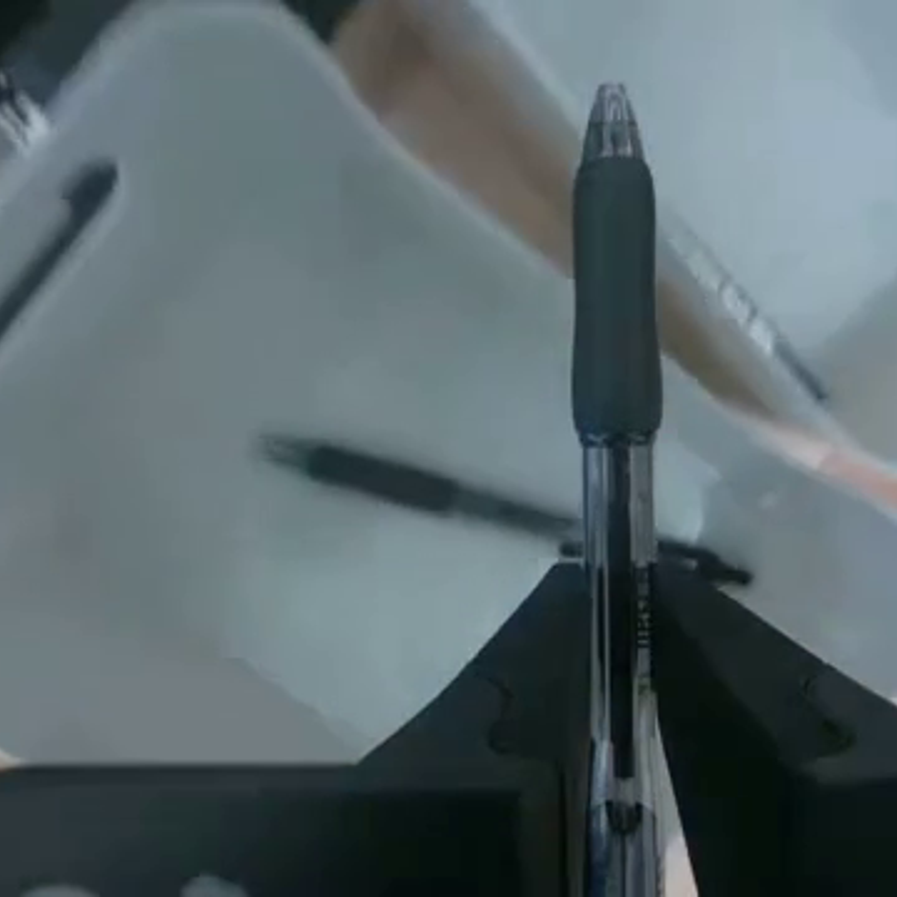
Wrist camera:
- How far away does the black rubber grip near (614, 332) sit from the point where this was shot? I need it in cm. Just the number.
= 9.6
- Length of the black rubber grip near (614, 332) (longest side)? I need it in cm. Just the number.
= 3.4
